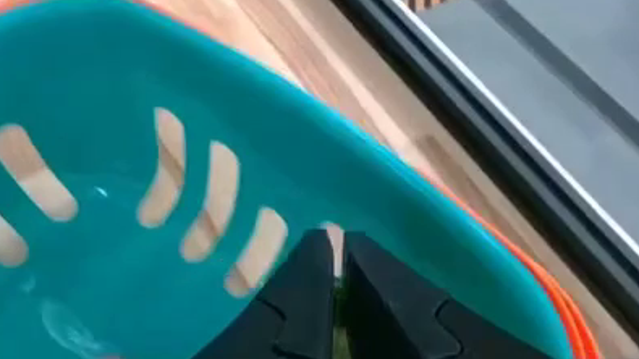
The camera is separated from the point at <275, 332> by 66 millimeters.
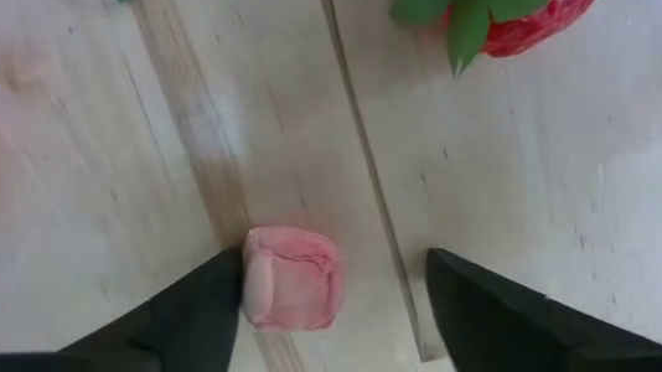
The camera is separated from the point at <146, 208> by 106 millimeters.
